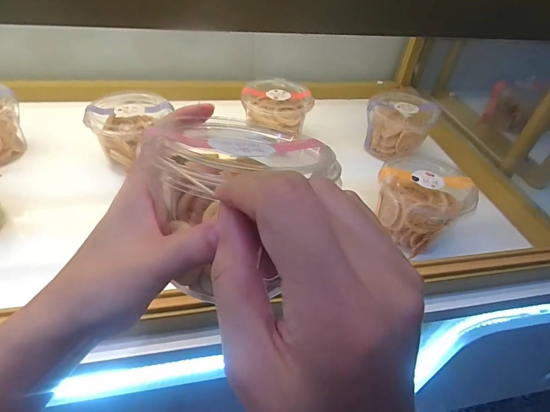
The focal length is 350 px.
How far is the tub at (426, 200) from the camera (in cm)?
44.7
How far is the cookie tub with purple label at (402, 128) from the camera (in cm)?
60.4
